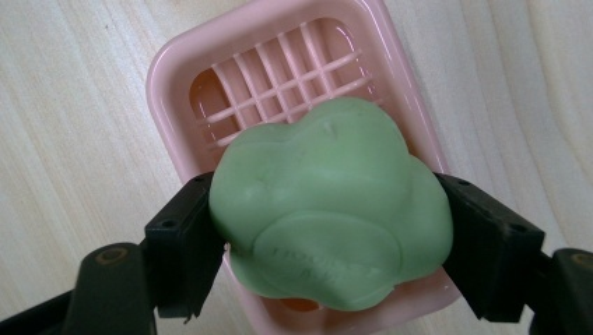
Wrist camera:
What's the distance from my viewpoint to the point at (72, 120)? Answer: It's roughly 138mm from the lens.
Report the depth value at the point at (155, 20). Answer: Its depth is about 130mm.
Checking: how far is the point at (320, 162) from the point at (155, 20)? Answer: About 112mm.
